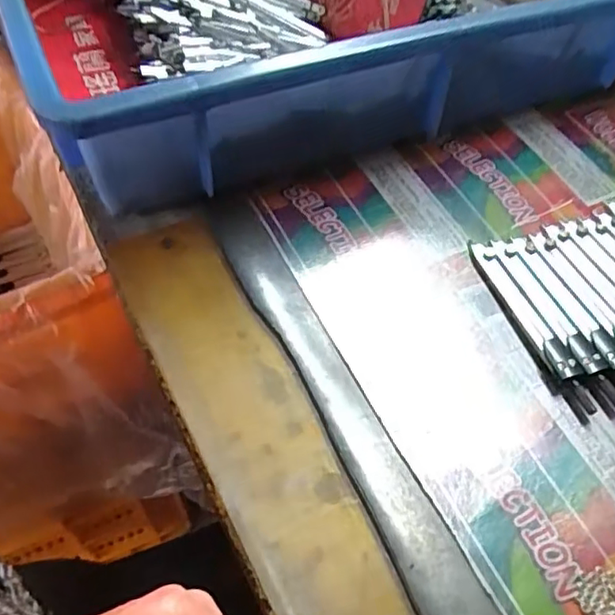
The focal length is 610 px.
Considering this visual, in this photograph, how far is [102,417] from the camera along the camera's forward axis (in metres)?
0.578

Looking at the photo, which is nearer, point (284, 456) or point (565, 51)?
point (284, 456)

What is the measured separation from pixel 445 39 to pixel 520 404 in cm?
19.8

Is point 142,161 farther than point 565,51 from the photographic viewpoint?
No

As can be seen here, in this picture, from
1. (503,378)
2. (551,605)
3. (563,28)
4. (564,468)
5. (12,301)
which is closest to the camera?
(551,605)

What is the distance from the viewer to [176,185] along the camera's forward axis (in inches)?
13.45

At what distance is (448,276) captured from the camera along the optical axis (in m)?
0.328

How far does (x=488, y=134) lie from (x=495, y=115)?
0.053ft

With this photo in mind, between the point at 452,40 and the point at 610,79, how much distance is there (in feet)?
0.514

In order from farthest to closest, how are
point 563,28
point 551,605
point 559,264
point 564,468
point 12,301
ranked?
point 12,301, point 563,28, point 559,264, point 564,468, point 551,605

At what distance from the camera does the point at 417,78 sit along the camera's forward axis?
347mm

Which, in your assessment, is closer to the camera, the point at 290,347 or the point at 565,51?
the point at 290,347

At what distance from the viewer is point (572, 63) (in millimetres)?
395

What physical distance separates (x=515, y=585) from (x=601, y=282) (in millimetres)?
173

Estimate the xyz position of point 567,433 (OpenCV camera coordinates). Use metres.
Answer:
(0.121, 0.059, 0.273)

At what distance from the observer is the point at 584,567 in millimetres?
235

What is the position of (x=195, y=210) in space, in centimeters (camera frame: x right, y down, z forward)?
(-6.3, -5.4, 35.1)

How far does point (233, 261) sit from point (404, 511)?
0.515ft

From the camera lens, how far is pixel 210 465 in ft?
0.851

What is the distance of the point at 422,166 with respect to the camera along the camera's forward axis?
1.255 feet

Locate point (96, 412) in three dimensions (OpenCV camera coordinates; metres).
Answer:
(-0.197, 0.100, 0.574)

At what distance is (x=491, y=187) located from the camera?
1.222 feet

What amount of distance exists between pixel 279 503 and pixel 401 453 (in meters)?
0.057
